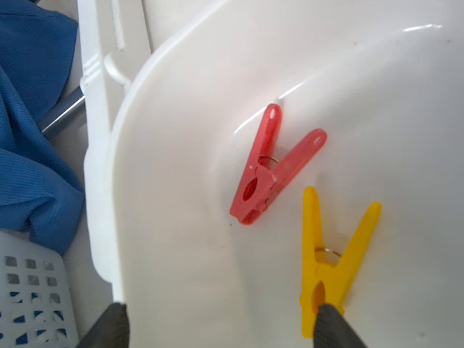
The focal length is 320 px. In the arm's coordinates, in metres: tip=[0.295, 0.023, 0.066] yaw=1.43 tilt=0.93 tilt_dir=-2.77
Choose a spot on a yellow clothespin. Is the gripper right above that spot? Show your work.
Yellow clothespin: at (325, 279)
Spot straight below the gripper: (293, 299)
Gap right in the picture ~ 0.018 m
Gap up in the picture ~ 0.009 m
Picture right, in the arm's axes = (cos(yaw), sin(yaw)) = (cos(1.43), sin(1.43)) = (0.140, 0.990)
Picture up, in the arm's axes = (-sin(yaw), cos(yaw)) = (-0.990, 0.140)
Move = gap right * picture right + gap up * picture up = 0.018 * (0.140, 0.990) + 0.009 * (-0.990, 0.140) = (-0.006, 0.019) m
Goal = tip + move = (0.295, 0.023) + (-0.006, 0.019) = (0.289, 0.042) m
Distance to move = sqrt((-0.006)**2 + 0.019**2) = 0.01992 m
Lined up (within 0.02 m)? 0.01992 < 0.02, so yes
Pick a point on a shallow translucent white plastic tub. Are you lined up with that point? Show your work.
Shallow translucent white plastic tub: at (456, 29)
Spot straight below the gripper: (293, 299)
Gap right in the picture ~ 0.076 m
Gap up in the picture ~ 0.098 m
Picture right, in the arm's axes = (cos(yaw), sin(yaw)) = (cos(1.43), sin(1.43)) = (0.140, 0.990)
Picture up, in the arm's axes = (-sin(yaw), cos(yaw)) = (-0.990, 0.140)
Move = gap right * picture right + gap up * picture up = 0.076 * (0.140, 0.990) + 0.098 * (-0.990, 0.140) = (-0.086, 0.089) m
Goal = tip + move = (0.295, 0.023) + (-0.086, 0.089) = (0.209, 0.112) m
Distance to move = sqrt((-0.086)**2 + 0.089**2) = 0.124 m
Lined up (within 0.02 m)? 0.124 >= 0.02, so no
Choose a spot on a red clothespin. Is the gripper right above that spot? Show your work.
Red clothespin: at (264, 181)
Spot straight below the gripper: (293, 299)
Gap right in the picture ~ -0.007 m
Gap up in the picture ~ 0.048 m
Picture right, in the arm's axes = (cos(yaw), sin(yaw)) = (cos(1.43), sin(1.43)) = (0.140, 0.990)
Picture up, in the arm's axes = (-sin(yaw), cos(yaw)) = (-0.990, 0.140)
Move = gap right * picture right + gap up * picture up = -0.007 * (0.140, 0.990) + 0.048 * (-0.990, 0.140) = (-0.049, 0.000) m
Goal = tip + move = (0.295, 0.023) + (-0.049, 0.000) = (0.246, 0.023) m
Distance to move = sqrt((-0.049)**2 + 0.000**2) = 0.049 m
Lined up (within 0.02 m)? 0.049 >= 0.02, so no
